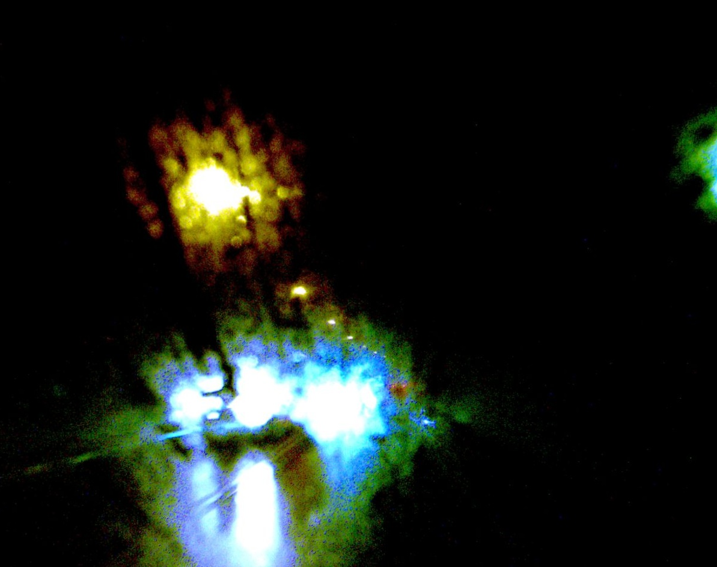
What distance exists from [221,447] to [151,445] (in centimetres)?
187

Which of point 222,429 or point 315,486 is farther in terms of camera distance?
point 222,429

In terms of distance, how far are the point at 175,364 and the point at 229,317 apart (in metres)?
5.84

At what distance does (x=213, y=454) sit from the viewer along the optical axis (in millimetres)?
15302

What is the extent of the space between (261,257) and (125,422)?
6.33 meters

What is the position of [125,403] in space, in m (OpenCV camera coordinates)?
(-6.93, 3.47, 16.93)

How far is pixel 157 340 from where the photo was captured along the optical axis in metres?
19.6

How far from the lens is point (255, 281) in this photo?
20.0 meters

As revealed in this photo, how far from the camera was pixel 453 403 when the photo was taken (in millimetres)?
23804

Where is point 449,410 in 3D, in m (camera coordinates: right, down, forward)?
(3.78, 5.16, 23.67)

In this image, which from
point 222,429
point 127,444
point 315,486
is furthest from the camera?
point 222,429

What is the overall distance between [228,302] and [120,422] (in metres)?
7.67

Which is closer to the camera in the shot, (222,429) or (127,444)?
(127,444)

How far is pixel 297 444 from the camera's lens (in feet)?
47.3

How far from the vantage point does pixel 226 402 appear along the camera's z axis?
15.8 meters

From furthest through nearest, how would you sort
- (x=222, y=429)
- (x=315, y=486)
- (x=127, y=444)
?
(x=222, y=429), (x=127, y=444), (x=315, y=486)

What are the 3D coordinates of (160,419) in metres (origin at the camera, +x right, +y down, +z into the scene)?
(-6.58, 4.42, 18.85)

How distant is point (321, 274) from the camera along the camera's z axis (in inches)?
750

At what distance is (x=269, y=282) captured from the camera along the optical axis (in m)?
20.5

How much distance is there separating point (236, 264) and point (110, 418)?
5.58 metres

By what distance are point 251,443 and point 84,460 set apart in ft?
16.0

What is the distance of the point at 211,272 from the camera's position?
18157 millimetres
